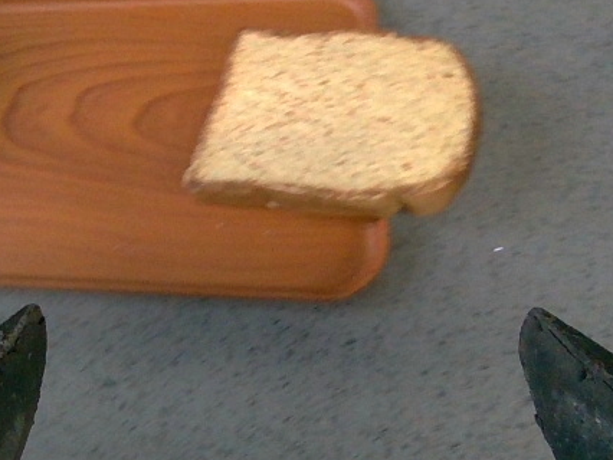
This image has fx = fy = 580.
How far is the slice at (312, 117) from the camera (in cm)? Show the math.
True size ≈ 14.3 cm
Edge pixels: (211, 108), (476, 134)
Size in pixels = √((476 − 211)² + (134 − 108)²) = 266 px
Depth = focal length × true size ÷ size in pixels = 580 × 14.3 ÷ 266 = 31.2 cm
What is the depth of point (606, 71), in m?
0.336
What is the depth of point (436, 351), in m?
0.268
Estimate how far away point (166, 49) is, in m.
0.379
